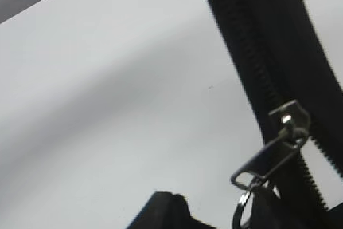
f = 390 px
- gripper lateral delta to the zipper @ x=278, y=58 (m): right by 0.018
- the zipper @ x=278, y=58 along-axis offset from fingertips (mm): 5
